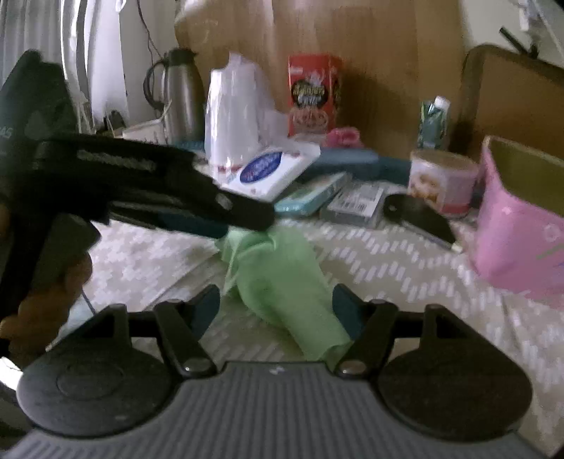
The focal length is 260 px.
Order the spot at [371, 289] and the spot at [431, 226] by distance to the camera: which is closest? spot at [371, 289]
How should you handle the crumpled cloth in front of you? Pinch a raised fold gently and lift it slowly so it doesn't snag or drag other things along.
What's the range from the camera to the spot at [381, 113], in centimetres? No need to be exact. 46
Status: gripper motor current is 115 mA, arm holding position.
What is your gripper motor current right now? My gripper motor current is 115 mA.
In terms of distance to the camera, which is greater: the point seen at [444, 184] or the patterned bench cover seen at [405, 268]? point seen at [444, 184]
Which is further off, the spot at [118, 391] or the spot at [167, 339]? spot at [167, 339]
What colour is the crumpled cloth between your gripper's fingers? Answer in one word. Green
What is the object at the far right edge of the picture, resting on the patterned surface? A pink bin or box
